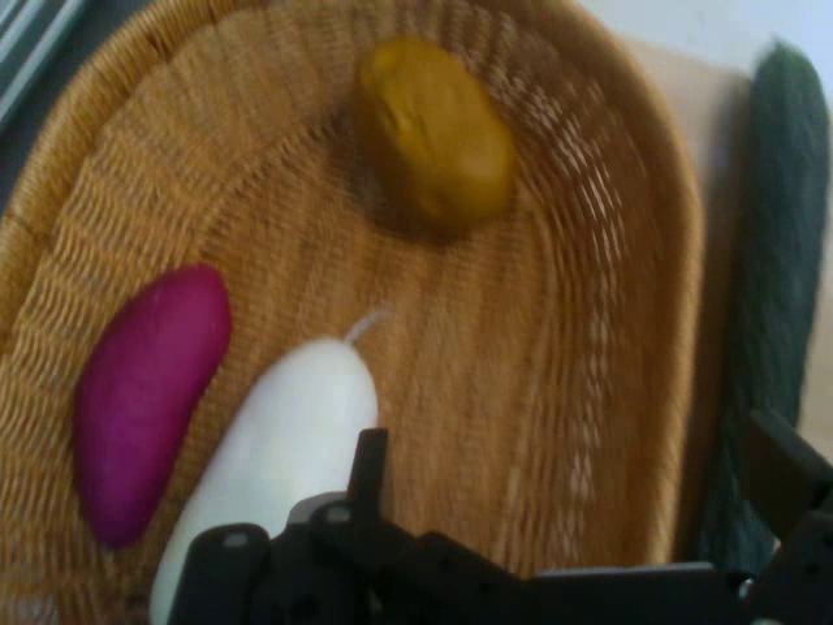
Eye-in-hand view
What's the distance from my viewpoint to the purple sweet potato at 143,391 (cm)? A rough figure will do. About 31cm
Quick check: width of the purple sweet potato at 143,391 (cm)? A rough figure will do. About 5cm
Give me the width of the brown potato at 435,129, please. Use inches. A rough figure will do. About 2in
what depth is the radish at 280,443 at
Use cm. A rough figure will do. About 29cm
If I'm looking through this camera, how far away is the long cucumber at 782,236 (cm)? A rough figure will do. About 34cm
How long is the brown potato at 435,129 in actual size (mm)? About 91mm
